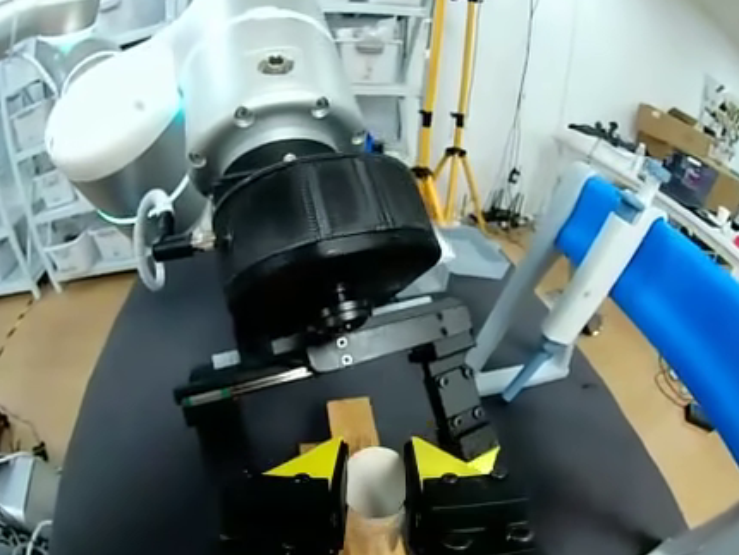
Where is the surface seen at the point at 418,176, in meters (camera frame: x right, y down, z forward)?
(0.235, -0.497, 1.714)

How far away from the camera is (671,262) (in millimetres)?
170

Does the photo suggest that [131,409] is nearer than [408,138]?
Yes

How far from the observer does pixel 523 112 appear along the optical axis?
2228 mm

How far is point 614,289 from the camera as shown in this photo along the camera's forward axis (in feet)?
0.698

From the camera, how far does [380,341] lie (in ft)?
0.470

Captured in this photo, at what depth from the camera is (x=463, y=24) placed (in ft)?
5.907

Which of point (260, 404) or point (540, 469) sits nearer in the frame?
point (540, 469)

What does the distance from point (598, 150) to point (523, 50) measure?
0.879 m

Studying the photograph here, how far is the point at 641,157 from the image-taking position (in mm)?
1503

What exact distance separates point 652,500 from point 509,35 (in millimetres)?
2553

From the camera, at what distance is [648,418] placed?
3.758 ft

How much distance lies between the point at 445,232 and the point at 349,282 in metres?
0.572

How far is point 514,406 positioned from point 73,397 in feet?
5.653

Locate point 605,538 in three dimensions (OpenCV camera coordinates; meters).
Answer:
(0.232, 0.249, 0.227)

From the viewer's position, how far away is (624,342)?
154.1cm

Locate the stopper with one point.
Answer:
(375, 488)

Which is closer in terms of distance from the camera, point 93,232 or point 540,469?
point 540,469
